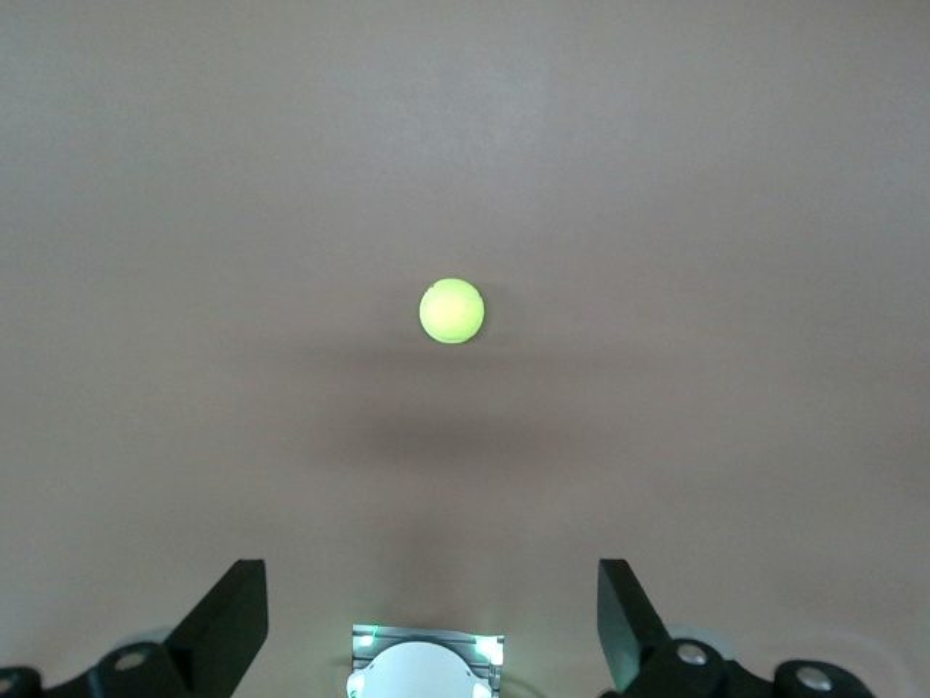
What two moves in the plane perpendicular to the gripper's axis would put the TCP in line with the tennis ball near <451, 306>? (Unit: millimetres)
left 8 millimetres, then up 76 millimetres
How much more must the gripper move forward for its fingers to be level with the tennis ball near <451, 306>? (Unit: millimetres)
~399 millimetres
